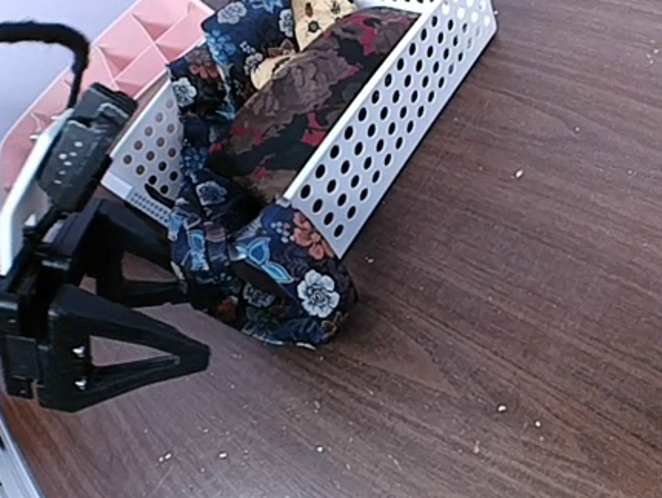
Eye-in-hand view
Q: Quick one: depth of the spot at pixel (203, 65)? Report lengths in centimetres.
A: The depth is 41.0 centimetres.
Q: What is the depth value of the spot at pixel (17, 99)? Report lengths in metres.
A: Maybe 0.632 metres.
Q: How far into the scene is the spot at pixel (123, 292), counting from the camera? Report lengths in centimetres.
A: That's 29.0 centimetres.
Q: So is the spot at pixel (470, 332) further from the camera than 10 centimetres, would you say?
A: Yes.
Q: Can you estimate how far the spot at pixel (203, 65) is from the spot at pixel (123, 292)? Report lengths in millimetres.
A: About 214 millimetres apart.
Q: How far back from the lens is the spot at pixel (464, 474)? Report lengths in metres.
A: Estimated at 0.250 metres.
